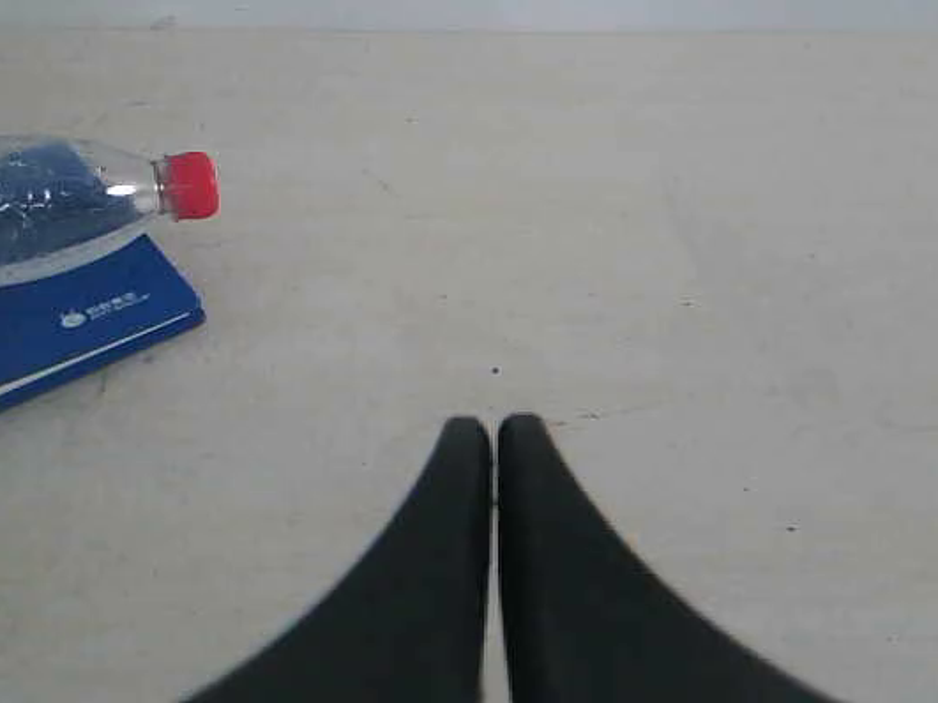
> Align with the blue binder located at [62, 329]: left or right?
left
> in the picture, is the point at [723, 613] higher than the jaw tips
no
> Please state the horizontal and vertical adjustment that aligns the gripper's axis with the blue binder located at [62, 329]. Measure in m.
left 0.18 m, down 0.09 m
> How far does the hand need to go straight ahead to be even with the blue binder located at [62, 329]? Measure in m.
approx. 0.24 m
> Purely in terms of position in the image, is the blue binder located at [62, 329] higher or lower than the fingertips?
higher
